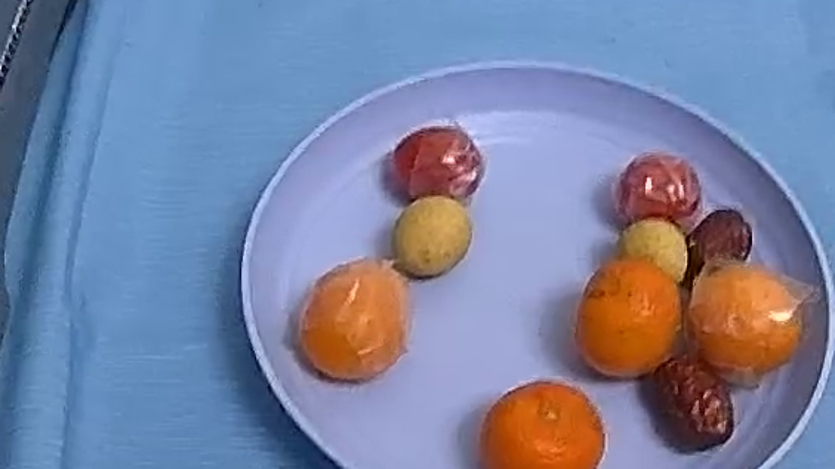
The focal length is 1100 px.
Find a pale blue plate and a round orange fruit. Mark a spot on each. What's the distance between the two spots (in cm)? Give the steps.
Pale blue plate: at (558, 135), depth ≈ 42.1 cm
Round orange fruit: at (353, 321), depth ≈ 34.7 cm
Gap in the image plane ≈ 10.7 cm
Depth gap = 42.1 - 34.7 = 7.4 cm
Distance = √(gap in the image plane² + depth gap²) = √(10.7² + 7.4²) = 13.0 cm
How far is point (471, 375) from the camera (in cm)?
36.3
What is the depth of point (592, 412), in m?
0.33
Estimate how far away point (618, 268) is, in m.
0.35
